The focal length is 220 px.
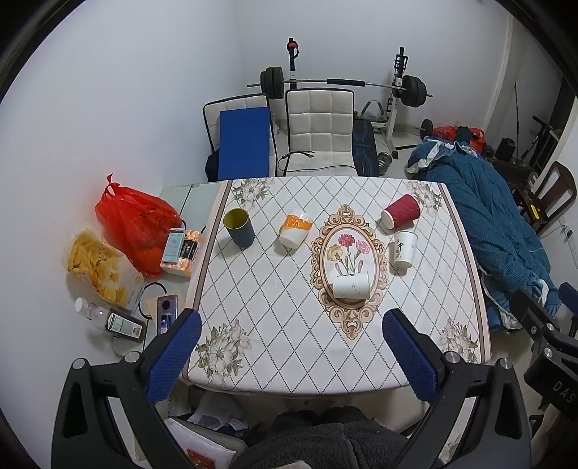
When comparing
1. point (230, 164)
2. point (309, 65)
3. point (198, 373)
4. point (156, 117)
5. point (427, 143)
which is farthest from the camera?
point (309, 65)

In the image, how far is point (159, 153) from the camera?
79.8 cm

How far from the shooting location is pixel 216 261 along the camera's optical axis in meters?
0.647

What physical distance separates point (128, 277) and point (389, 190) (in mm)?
929

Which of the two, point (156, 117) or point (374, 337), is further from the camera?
point (156, 117)

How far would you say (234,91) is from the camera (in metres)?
1.521

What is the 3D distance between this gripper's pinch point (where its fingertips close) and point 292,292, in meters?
0.458

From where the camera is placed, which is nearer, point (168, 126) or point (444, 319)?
point (444, 319)

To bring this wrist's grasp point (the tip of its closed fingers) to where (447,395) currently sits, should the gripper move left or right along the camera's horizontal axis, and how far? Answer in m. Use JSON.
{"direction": "right", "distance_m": 0.056}

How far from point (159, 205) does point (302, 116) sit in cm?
99.3

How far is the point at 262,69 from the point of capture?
1679 millimetres

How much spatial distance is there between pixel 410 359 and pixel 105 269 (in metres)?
0.678

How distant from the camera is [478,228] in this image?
3.396 ft

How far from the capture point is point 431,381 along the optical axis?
6.4 cm

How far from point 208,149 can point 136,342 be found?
46.79 inches

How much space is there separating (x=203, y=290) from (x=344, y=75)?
2.300 meters

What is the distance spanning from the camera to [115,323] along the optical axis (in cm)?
41.8

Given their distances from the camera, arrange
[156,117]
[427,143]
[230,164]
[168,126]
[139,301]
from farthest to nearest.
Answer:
[427,143] → [230,164] → [168,126] → [156,117] → [139,301]

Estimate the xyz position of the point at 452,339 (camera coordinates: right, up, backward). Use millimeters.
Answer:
(452, -263, -458)

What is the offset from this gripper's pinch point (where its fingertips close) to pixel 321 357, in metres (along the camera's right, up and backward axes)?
(0.076, -0.236, -0.356)

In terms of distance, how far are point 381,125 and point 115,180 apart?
2470 millimetres

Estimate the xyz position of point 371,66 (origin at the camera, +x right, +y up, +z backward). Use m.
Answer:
(0.809, 1.796, -1.578)

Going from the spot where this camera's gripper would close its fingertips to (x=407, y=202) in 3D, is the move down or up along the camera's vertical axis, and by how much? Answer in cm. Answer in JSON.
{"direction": "up", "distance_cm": 16.8}

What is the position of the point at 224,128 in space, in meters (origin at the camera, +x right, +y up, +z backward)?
(-0.388, 0.688, -1.135)

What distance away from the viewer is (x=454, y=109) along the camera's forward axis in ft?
5.738

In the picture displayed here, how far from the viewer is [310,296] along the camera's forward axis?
0.571 metres

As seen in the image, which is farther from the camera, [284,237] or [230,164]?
[230,164]
